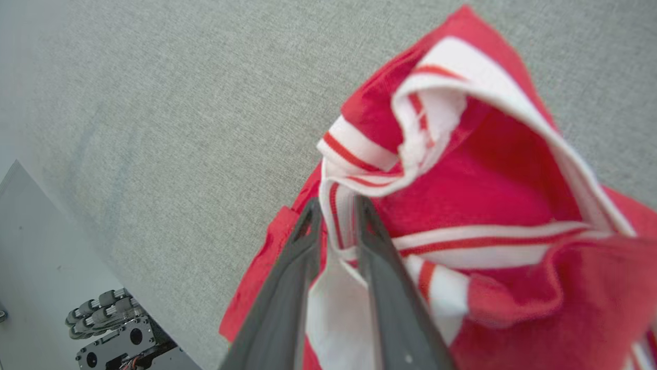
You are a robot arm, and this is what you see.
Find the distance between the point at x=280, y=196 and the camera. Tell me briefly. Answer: It's roughly 0.151 m from the lens.
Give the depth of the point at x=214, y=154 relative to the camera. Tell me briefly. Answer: That's 0.166 m.
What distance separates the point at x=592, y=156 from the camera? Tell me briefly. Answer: Its depth is about 0.120 m.
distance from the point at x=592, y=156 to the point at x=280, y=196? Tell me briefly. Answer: Around 0.160 m, point to point.
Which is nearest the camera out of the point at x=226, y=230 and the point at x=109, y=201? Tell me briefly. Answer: Looks like the point at x=226, y=230.
